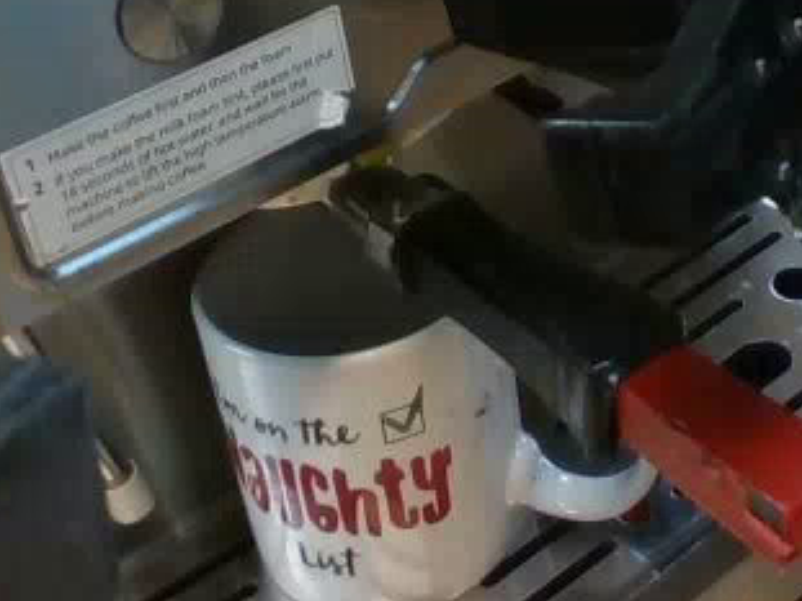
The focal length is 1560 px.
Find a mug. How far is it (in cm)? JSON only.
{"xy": [390, 468], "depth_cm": 40.6}
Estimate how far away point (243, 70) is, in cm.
29.7
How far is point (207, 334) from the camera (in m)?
0.40
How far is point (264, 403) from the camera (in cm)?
39.8
